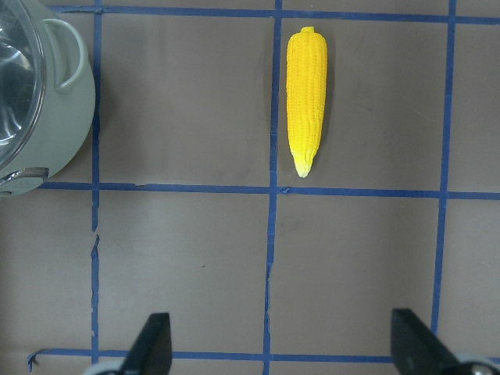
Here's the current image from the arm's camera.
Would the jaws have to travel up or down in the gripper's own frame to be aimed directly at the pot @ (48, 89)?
For pointing at the pot @ (48, 89), the required vertical shift in gripper coordinates is up.
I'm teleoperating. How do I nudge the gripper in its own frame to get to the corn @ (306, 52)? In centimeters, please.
The fingertips will meet the corn @ (306, 52) after a gripper-frame move of 5 cm right, 19 cm up and 31 cm forward.
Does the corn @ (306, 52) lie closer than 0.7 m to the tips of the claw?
Yep
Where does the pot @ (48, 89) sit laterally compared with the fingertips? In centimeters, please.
In the left-right direction, the pot @ (48, 89) is displaced from the claw by 22 cm left.
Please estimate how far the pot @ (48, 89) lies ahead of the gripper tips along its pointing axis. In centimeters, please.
The forward offset of the pot @ (48, 89) from the gripper's fingertips along the gripper's pointing direction is 21 cm.
